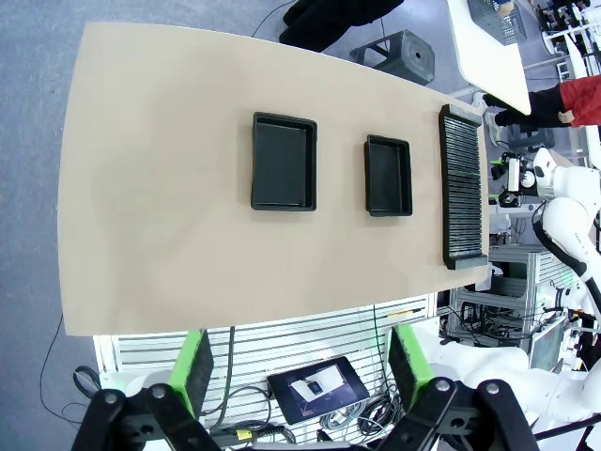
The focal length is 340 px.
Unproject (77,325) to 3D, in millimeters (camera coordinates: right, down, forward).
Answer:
(-398, 170, 493)

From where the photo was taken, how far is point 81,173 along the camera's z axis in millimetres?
497

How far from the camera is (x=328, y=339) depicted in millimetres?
899

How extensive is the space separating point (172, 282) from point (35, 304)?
41.32 inches

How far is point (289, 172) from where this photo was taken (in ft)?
2.253

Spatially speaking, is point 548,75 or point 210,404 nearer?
point 210,404

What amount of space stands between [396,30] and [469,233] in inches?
69.64

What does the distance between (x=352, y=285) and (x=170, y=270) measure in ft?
1.331

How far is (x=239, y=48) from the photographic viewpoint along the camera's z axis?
629 mm

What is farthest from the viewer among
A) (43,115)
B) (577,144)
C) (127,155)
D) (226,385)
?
(577,144)

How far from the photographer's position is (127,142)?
21.07 inches

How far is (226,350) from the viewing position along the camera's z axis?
768 millimetres

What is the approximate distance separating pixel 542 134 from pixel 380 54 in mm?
1773

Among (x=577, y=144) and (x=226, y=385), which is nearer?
(x=226, y=385)

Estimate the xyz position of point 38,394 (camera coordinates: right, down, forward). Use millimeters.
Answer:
(-1193, 746, 1068)

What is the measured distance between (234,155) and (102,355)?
0.528m

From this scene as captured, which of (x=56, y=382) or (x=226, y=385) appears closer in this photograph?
(x=226, y=385)

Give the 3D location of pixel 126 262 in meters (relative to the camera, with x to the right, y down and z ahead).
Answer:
(-0.308, 0.057, 0.540)

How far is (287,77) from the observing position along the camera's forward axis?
2.237ft

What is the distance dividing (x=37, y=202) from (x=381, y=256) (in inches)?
52.26

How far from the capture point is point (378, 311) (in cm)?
97.9

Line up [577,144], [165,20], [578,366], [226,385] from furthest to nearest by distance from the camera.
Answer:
[577,144] > [578,366] > [165,20] > [226,385]

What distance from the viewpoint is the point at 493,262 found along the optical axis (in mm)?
2047
